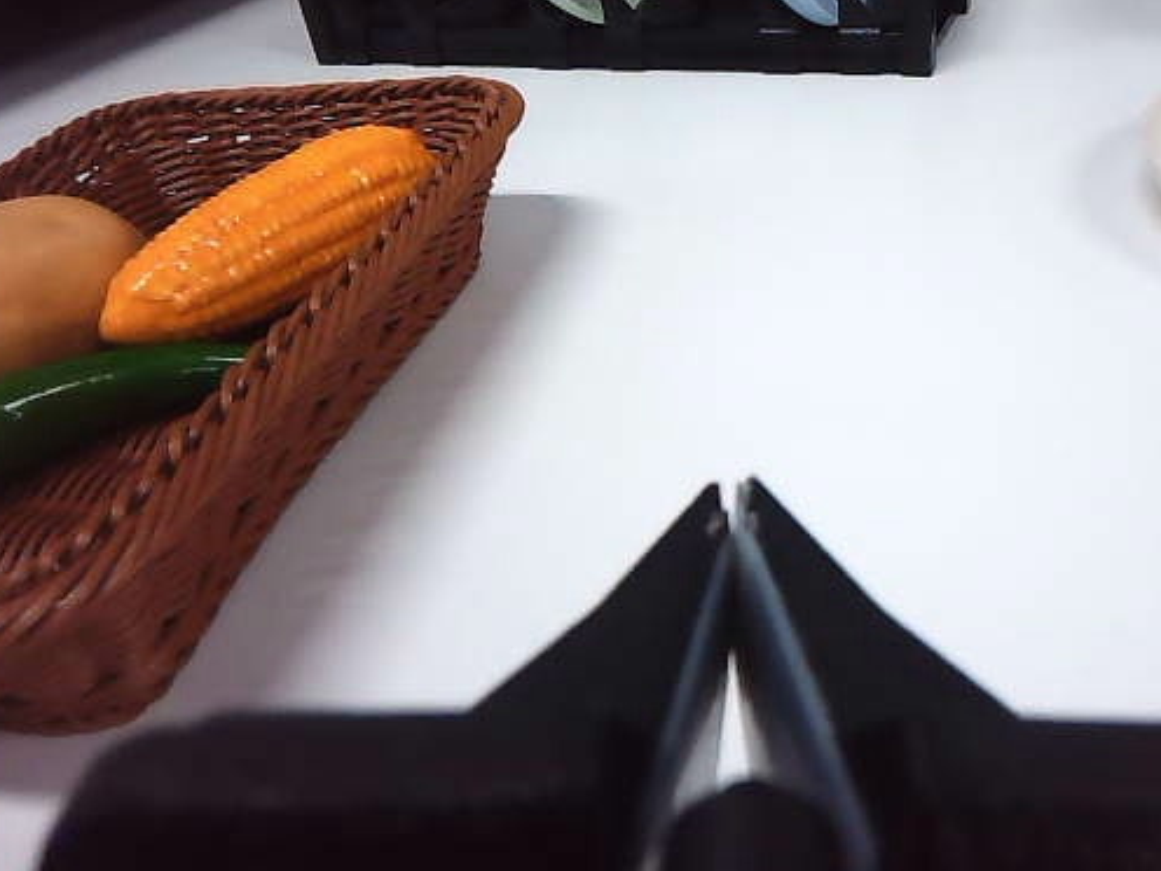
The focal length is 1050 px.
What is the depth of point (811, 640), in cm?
9.0
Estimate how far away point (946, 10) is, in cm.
59.6
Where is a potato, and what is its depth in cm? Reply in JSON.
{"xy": [36, 282], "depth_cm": 30.8}
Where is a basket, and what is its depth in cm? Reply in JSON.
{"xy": [321, 357], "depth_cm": 27.2}
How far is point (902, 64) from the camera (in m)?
0.546
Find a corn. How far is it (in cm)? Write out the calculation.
Location: (268, 232)
Opposite edges: (107, 340), (424, 145)
Apparent size = √((424 - 107)² + (340 - 145)²) = 372 px
True size ≈ 12.3 cm
Depth = focal length · true size / apparent size = 1050 · 12.3 / 372 = 34.7 cm
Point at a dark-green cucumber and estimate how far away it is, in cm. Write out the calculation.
Location: (73, 406)
Opposite edges: (84, 355), (113, 434)
Apparent size = √((113 - 84)² + (434 - 355)²) = 84 px
True size ≈ 2.4 cm
Depth = focal length · true size / apparent size = 1050 · 2.4 / 84 = 30.0 cm
